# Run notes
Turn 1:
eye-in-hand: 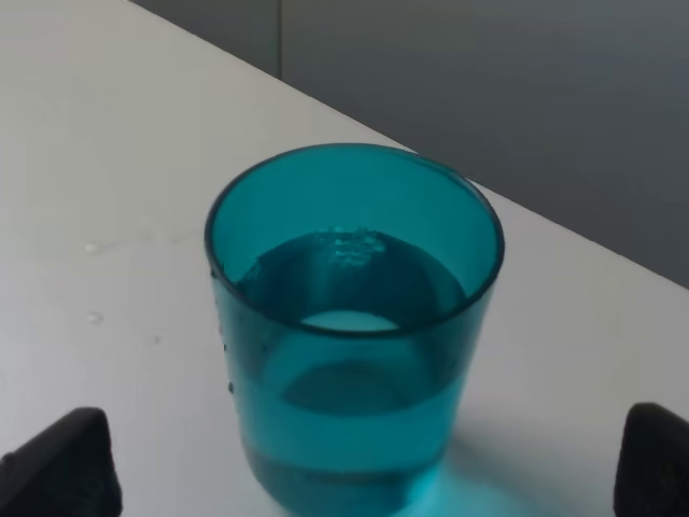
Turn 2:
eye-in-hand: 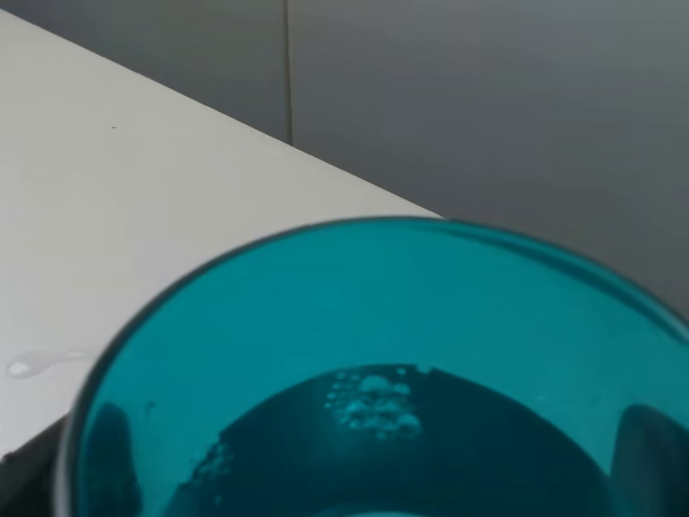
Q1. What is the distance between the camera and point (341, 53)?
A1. ~404 millimetres

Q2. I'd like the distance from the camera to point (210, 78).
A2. ~487 millimetres

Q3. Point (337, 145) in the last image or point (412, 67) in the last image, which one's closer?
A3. Point (412, 67) in the last image

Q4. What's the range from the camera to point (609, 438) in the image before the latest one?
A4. ~248 millimetres

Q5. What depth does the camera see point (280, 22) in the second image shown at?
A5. ~418 millimetres

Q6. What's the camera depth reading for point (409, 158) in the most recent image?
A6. ~422 millimetres

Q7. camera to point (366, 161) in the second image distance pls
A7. ~446 millimetres

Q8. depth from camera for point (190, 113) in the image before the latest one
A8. ~379 millimetres

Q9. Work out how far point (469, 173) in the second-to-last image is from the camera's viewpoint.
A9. ~491 millimetres

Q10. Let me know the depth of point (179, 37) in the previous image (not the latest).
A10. ~437 millimetres

